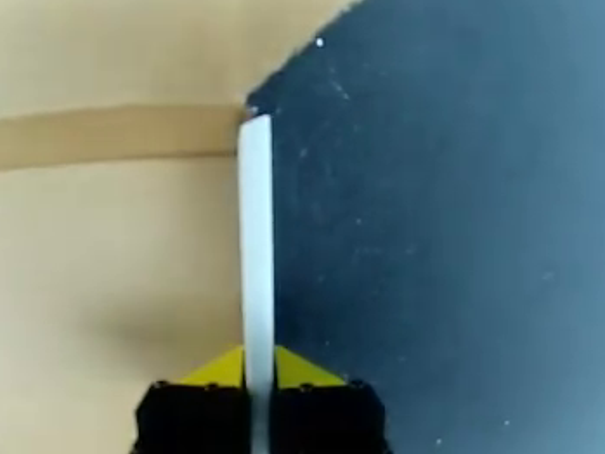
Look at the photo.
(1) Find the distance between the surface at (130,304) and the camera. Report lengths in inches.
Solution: Maybe 4.0 in.
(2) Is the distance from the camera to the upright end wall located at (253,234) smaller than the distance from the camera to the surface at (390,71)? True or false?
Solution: true
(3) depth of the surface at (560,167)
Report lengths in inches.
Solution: Estimated at 5.2 in.
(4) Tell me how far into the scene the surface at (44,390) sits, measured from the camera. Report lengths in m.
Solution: Depth: 0.098 m.
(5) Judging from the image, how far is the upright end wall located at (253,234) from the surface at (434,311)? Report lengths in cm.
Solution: Close to 8.3 cm.
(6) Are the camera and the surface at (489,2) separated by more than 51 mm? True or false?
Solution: true
